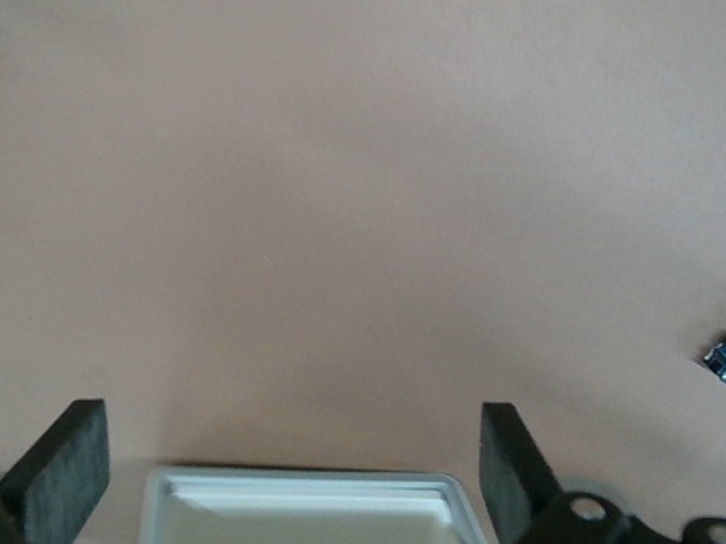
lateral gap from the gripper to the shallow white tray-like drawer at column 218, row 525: left by 0.090 m
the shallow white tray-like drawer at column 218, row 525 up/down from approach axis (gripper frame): down by 0.253 m
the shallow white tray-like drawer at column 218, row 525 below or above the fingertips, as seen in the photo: below
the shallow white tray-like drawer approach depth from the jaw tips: 0.360 m
